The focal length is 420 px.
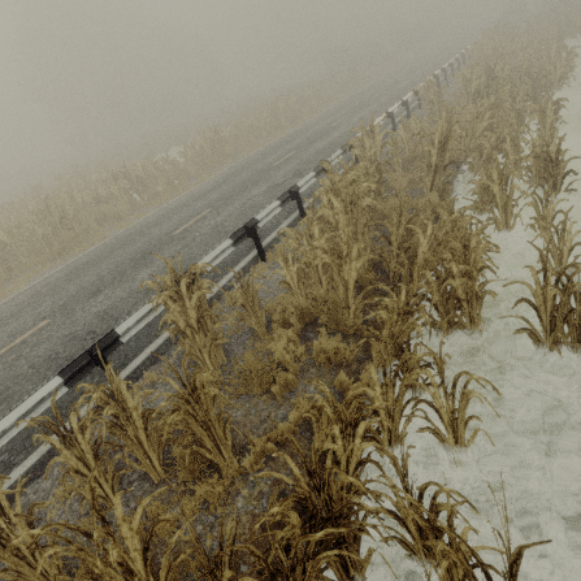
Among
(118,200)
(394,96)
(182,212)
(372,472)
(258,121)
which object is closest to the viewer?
(372,472)

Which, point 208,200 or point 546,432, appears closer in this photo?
point 546,432

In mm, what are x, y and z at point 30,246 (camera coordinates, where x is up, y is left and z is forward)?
(1768, 9847, 15842)

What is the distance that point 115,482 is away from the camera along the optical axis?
4.80 meters

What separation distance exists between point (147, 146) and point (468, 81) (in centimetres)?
2759

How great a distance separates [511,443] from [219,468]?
3276 mm

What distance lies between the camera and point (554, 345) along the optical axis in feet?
16.4

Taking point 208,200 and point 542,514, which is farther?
point 208,200

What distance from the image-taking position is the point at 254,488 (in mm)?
4676

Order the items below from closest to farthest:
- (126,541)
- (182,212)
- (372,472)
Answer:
(126,541)
(372,472)
(182,212)

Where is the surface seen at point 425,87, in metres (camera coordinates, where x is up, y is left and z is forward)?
(8.03, -5.32, 15.50)

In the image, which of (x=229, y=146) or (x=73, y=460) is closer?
(x=73, y=460)

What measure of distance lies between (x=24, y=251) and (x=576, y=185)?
685 inches

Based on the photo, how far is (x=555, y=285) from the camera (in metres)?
4.84

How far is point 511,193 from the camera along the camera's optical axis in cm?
742

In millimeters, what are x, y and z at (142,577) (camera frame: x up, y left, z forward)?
(-2163, 1129, 3459)

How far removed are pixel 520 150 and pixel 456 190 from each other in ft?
5.51

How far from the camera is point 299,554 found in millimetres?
3538

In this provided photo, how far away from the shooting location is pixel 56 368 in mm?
7568

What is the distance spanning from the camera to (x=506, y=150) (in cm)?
1010
